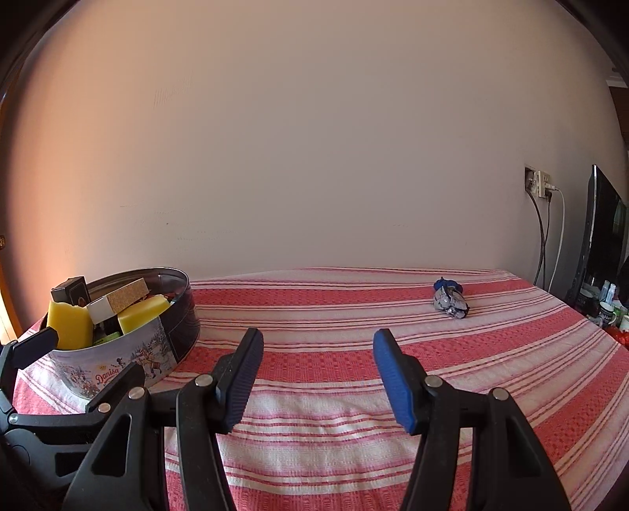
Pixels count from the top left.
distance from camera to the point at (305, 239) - 17.6 inches
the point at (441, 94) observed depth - 14.6 inches
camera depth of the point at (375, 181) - 16.8 inches
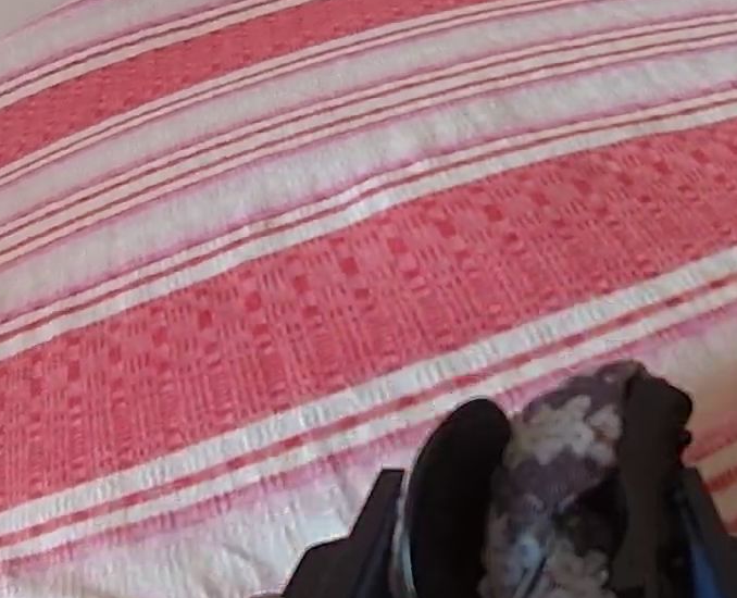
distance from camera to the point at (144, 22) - 11.9 inches
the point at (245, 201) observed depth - 8.0 inches
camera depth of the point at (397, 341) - 6.1 inches
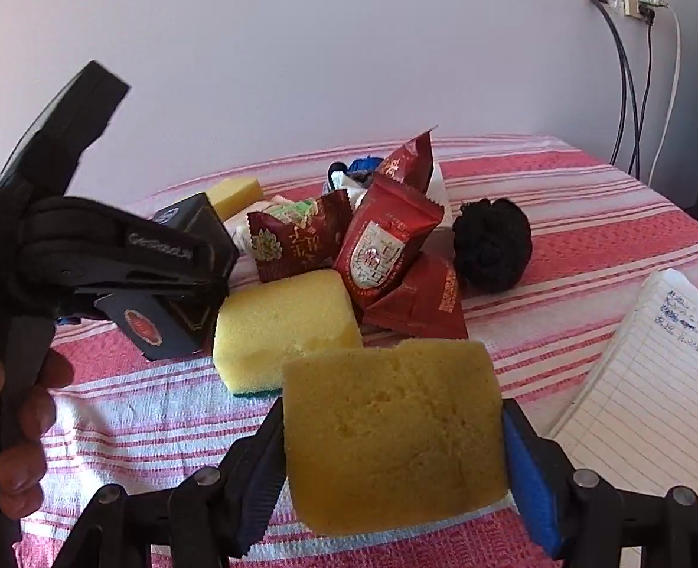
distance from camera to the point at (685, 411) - 4.2 inches
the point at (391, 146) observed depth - 16.3 inches
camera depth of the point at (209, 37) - 12.3 inches
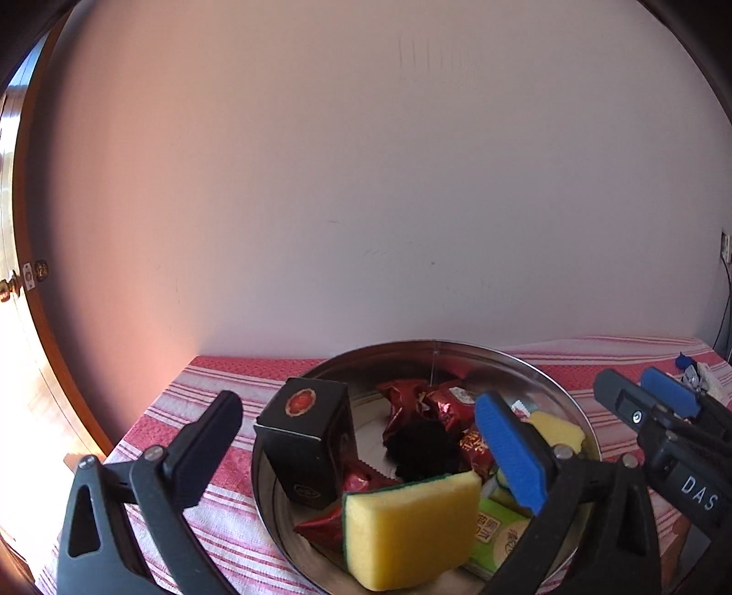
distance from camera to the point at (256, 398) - 12.0 inches
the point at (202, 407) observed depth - 11.3 inches
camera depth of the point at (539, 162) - 10.0 inches
